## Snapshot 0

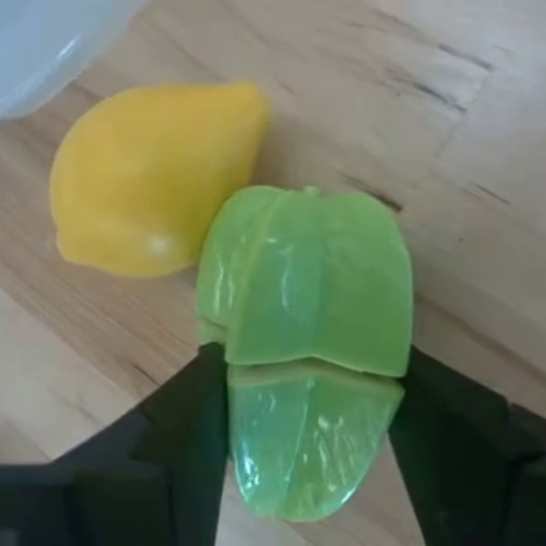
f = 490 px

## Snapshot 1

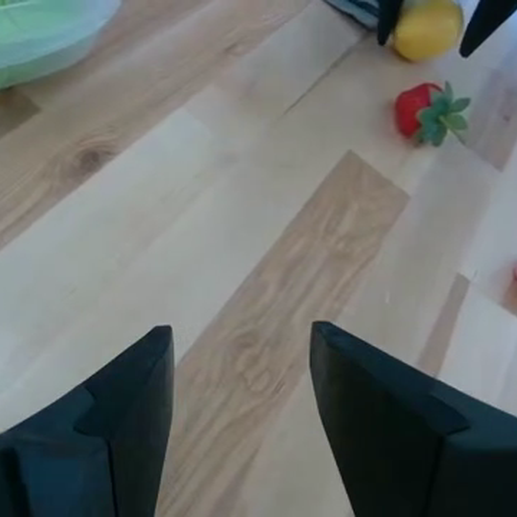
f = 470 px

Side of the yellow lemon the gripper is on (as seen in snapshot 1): left
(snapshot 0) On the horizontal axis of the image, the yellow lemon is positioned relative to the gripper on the left.
